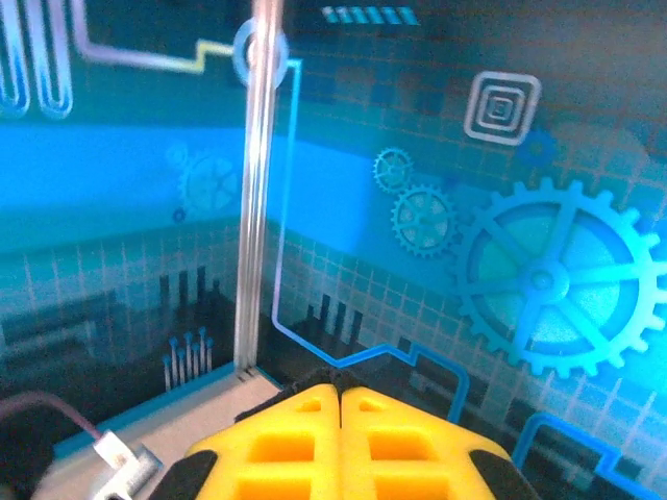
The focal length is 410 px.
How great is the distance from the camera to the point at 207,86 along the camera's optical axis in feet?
2.495

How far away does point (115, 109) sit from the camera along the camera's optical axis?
0.657 m

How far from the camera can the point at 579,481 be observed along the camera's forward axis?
0.598 m

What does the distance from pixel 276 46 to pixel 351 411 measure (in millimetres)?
861

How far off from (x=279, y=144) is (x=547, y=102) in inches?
20.27

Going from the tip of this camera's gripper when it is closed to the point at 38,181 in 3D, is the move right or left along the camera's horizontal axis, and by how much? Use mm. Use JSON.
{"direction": "left", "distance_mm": 452}

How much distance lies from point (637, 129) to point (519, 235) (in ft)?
0.613

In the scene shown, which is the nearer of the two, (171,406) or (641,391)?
(641,391)

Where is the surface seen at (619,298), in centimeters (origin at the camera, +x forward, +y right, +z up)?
(52.1, 36.7, -5.7)

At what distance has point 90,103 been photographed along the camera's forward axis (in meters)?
0.627

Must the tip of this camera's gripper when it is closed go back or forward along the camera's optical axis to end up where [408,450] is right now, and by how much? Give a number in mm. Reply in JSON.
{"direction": "back", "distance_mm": 20}

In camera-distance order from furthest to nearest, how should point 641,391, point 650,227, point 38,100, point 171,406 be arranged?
point 171,406 → point 38,100 → point 641,391 → point 650,227

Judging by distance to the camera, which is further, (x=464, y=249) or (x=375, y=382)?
(x=375, y=382)

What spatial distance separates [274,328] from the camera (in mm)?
1002

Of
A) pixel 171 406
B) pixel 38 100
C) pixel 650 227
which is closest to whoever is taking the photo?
pixel 650 227

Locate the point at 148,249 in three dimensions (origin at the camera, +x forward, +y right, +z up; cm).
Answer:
(78.8, -36.1, 0.9)

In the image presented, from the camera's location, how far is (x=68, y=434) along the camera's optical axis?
2.584ft

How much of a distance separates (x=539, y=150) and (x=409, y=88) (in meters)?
0.225

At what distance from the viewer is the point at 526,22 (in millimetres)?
522

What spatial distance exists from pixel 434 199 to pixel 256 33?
48.4cm

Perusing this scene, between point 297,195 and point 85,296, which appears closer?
point 85,296

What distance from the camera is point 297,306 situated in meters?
0.930

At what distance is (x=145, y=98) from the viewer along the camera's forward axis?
2.245 feet

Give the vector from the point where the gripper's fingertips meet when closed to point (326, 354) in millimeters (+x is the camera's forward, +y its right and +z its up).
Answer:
(807, -20, -187)

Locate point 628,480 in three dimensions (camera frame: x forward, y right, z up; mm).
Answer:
(555, 404, -311)

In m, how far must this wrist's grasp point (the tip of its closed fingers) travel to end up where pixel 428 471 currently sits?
0.037

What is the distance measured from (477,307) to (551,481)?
28.9 cm
